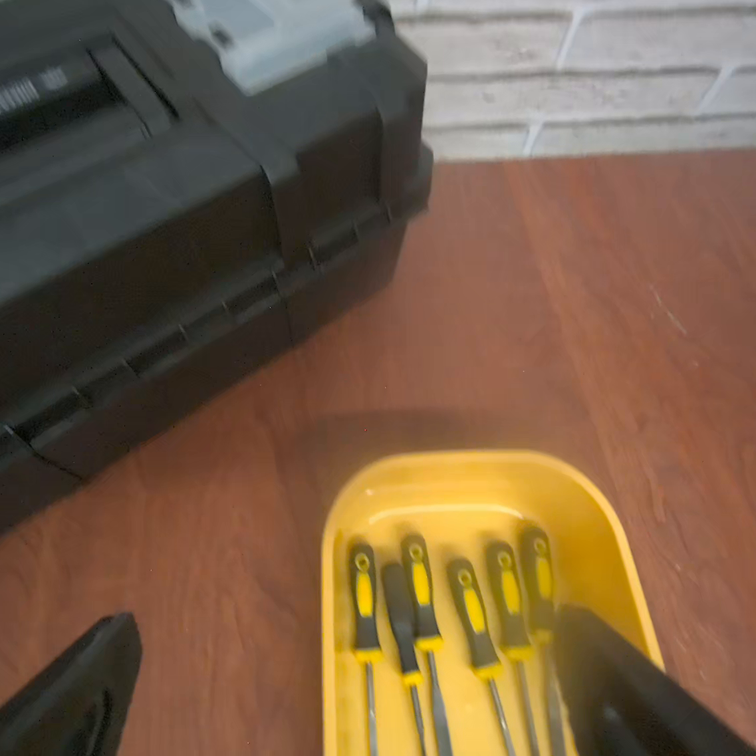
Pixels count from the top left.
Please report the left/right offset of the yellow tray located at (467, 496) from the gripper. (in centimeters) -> 8.0 centimeters right
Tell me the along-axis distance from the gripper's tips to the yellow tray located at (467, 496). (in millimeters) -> 175 millimeters
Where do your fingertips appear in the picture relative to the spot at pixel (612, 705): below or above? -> above
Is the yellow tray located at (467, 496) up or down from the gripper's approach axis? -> down
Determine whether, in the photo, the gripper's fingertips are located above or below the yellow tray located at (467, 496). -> below
